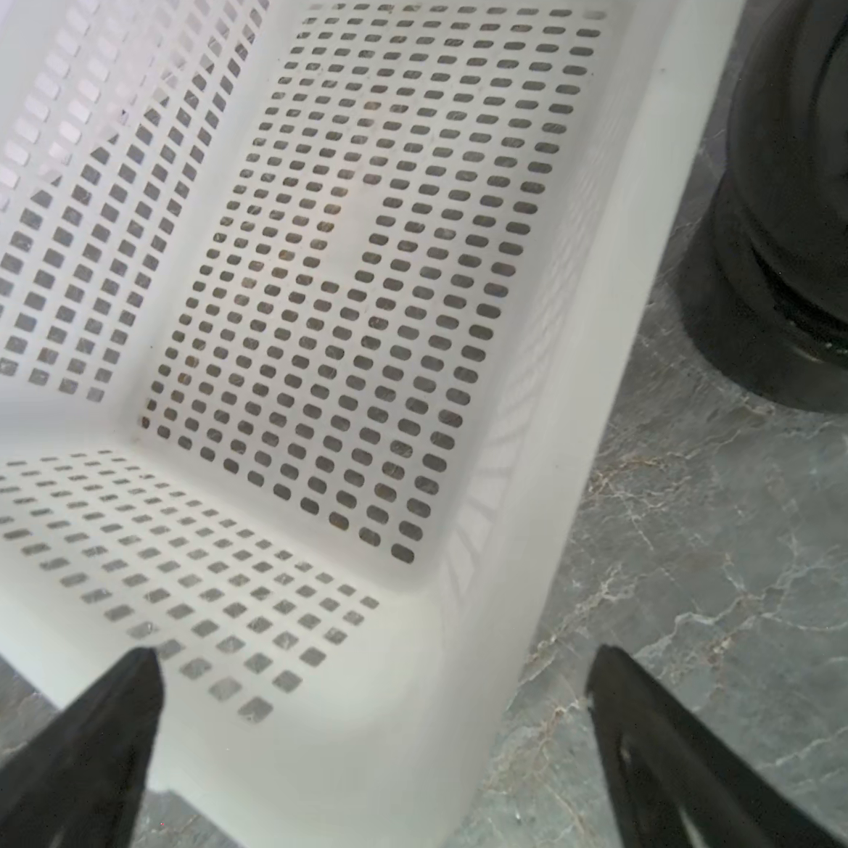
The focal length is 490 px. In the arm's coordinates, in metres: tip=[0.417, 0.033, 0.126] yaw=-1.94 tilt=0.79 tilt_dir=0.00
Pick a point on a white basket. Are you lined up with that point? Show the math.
White basket: at (229, 382)
Spot straight below the gripper: (469, 611)
Offset right in the picture ≈ -0.119 m
Offset up in the picture ≈ 0.099 m
Picture right, in the arm's axes = (cos(yaw), sin(yaw)) = (cos(-1.94), sin(-1.94)) = (-0.361, -0.933)
Picture up, in the arm's axes = (-sin(yaw), cos(yaw)) = (0.933, -0.361)
Move = offset right × picture right + offset up × picture up = -0.119 × (-0.361, -0.933) + 0.099 × (0.933, -0.361) = (0.135, 0.075) m
Goal = tip + move = (0.417, 0.033) + (0.135, 0.075) = (0.552, 0.108) m
Length of the move = √(0.135² + 0.075²) = 0.154 m
Lined up (within 0.02 m)? 0.154 ≥ 0.02, so no
